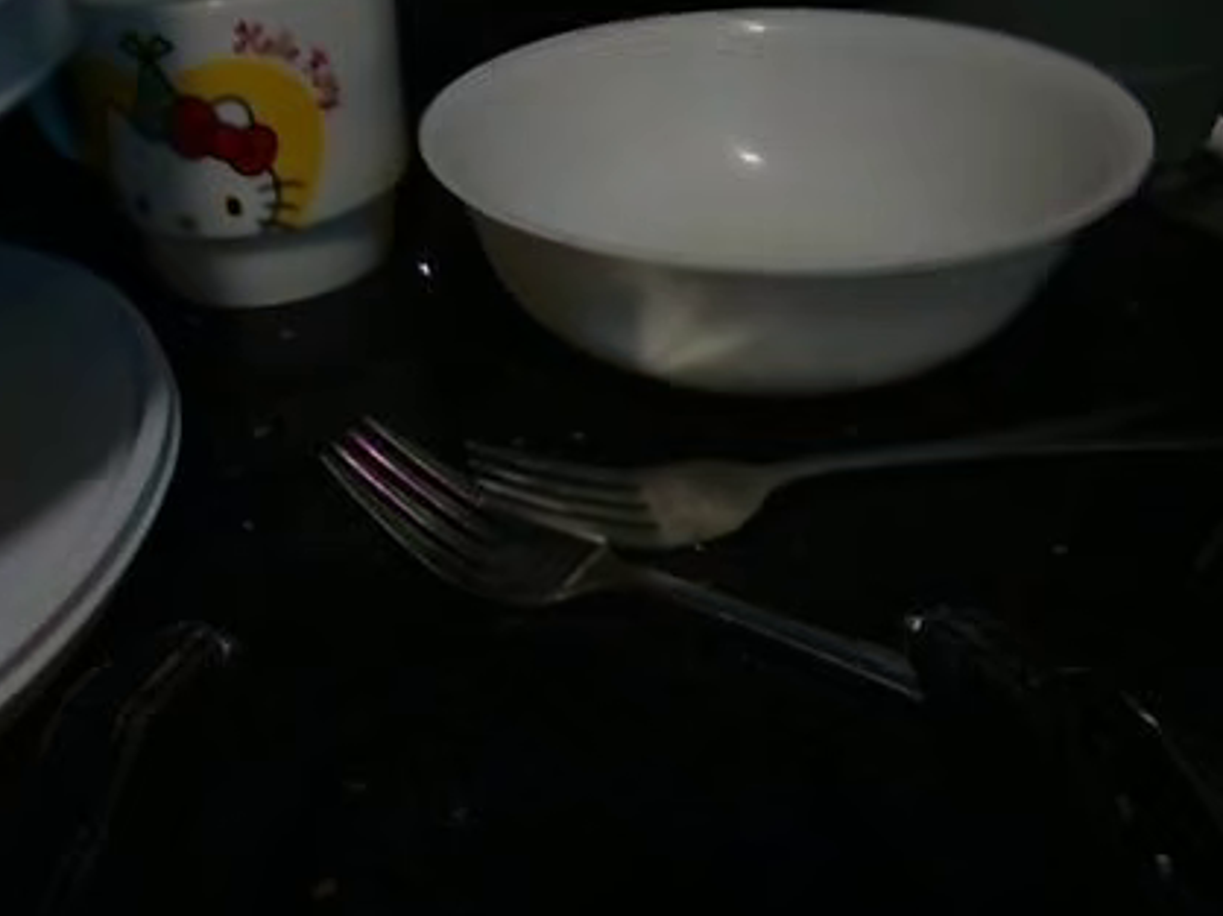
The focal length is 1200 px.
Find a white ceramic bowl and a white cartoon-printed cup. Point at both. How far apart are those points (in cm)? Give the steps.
White ceramic bowl: at (779, 200), depth ≈ 31.0 cm
White cartoon-printed cup: at (232, 68), depth ≈ 26.8 cm
Difference in the image plane ≈ 13.5 cm
Depth difference = 31.0 - 26.8 = 4.2 cm
Straight-line distance = sqrt(difference in the image plane^2 + depth difference^2) = sqrt(13.5^2 + 4.2^2) = 14.1 cm
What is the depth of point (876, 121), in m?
0.309
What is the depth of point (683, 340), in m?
0.232
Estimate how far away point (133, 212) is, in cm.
29.5
